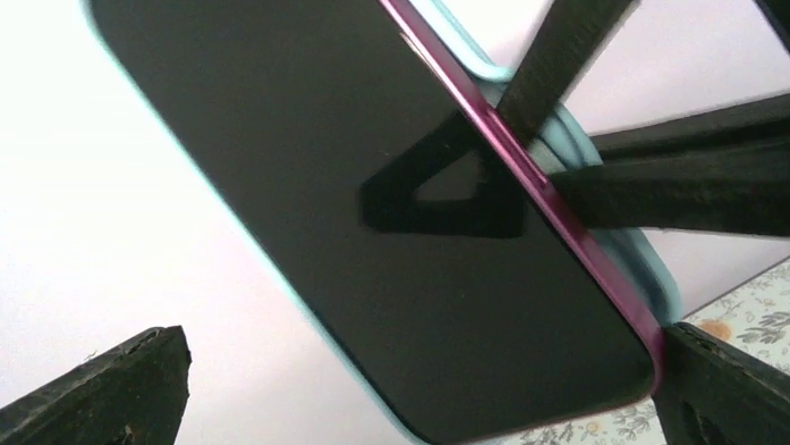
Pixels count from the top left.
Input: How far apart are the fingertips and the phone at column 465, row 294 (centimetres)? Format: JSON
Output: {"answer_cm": 1.6}
